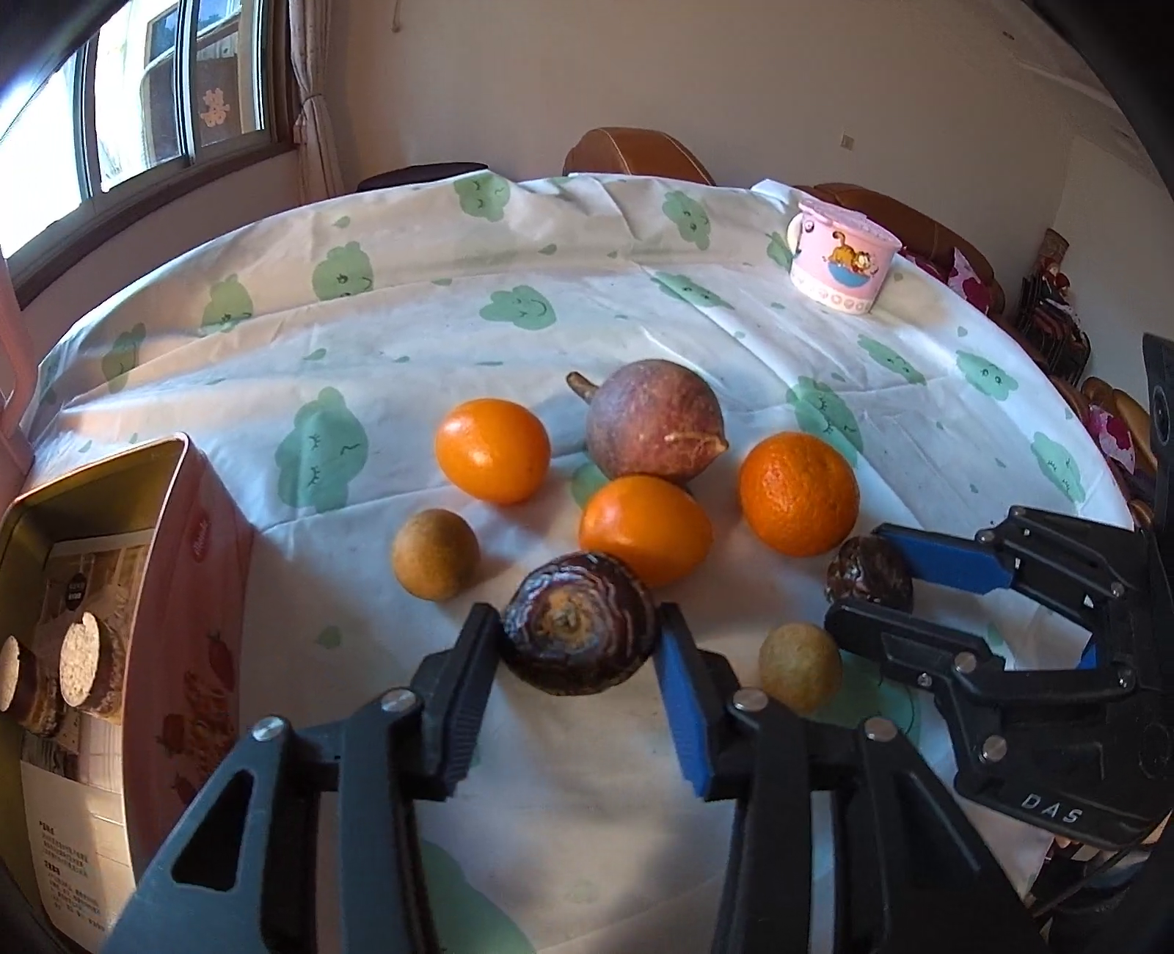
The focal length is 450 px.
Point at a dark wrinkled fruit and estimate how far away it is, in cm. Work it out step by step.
Location: (579, 646)
Edge pixels: (502, 623), (654, 623)
Span in pixels = 654 - 502 = 152 px
True span ~ 3.8 cm
Depth = focal length * true span / span in pixels = 450 * 3.8 / 152 = 11.2 cm
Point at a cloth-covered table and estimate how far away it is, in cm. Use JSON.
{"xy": [410, 331], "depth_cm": 23.2}
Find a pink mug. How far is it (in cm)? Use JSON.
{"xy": [840, 256], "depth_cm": 28.6}
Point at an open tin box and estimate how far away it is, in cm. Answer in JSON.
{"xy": [191, 586], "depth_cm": 9.2}
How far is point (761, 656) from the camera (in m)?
0.114
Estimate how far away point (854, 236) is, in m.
0.265
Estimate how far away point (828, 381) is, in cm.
22.7
